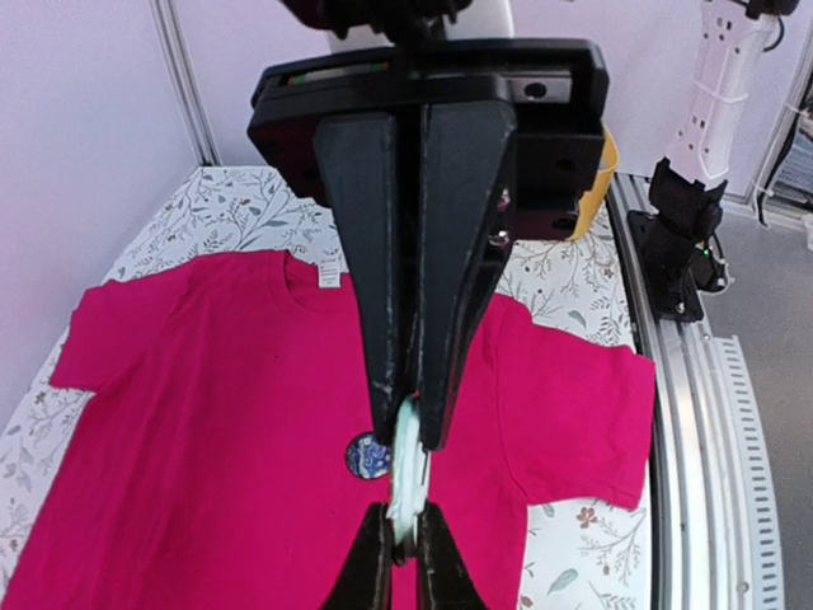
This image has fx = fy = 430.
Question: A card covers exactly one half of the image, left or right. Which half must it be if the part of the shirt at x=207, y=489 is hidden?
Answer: left

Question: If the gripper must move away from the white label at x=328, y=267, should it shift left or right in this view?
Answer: right

